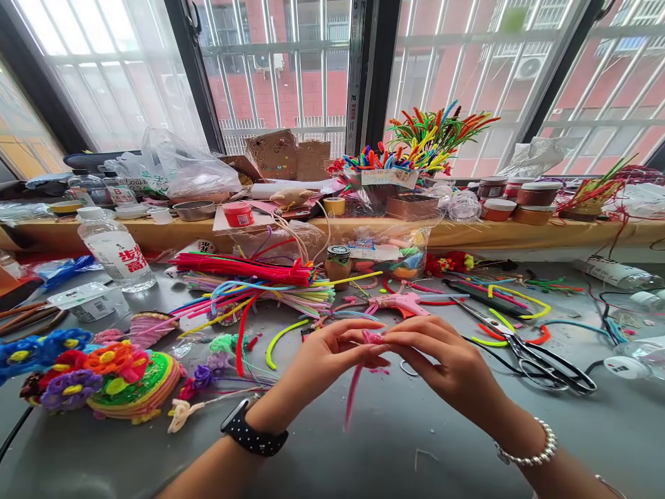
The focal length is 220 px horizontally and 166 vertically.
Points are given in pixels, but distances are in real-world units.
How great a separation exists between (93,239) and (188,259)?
0.151m

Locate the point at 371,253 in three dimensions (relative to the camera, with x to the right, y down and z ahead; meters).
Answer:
(0.088, 0.012, 0.508)

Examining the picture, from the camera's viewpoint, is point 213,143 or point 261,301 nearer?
point 261,301

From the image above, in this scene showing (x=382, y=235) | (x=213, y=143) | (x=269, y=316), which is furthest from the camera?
(x=213, y=143)

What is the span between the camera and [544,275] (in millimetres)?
572

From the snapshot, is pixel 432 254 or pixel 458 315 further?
pixel 432 254

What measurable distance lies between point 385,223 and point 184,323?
0.475 meters

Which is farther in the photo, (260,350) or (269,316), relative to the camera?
(269,316)

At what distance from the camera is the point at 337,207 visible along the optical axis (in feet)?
1.933

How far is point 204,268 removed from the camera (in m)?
0.430

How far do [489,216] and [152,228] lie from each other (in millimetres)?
857

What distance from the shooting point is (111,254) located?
0.371m

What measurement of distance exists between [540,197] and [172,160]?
0.922m

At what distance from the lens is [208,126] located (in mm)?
914

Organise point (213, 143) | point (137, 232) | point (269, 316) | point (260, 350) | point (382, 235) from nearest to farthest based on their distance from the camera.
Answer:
point (260, 350), point (269, 316), point (382, 235), point (137, 232), point (213, 143)

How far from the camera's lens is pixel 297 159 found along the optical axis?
1.017m

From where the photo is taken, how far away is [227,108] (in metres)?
0.944

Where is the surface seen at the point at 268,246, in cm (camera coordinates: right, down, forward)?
(-14.8, -0.9, 50.5)

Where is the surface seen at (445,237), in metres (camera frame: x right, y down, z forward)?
(0.265, -0.037, 0.529)

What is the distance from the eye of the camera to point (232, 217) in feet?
1.495

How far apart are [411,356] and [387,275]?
0.324 meters

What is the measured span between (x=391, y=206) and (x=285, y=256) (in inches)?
12.85

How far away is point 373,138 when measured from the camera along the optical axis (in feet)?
3.123
